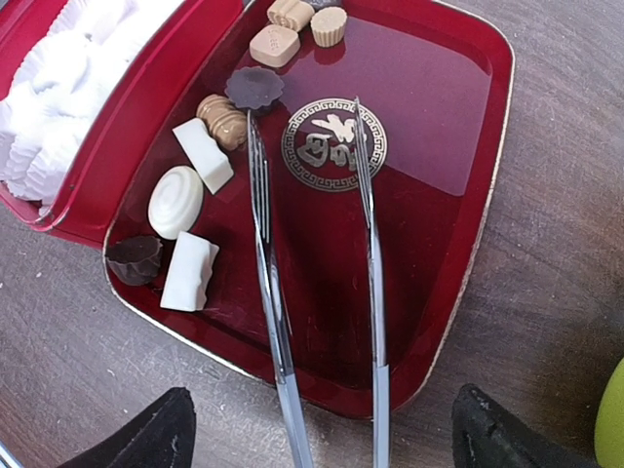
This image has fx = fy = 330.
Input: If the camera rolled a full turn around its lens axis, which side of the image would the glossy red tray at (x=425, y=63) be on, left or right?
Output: right
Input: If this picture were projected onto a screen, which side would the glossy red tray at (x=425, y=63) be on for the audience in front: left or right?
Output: right
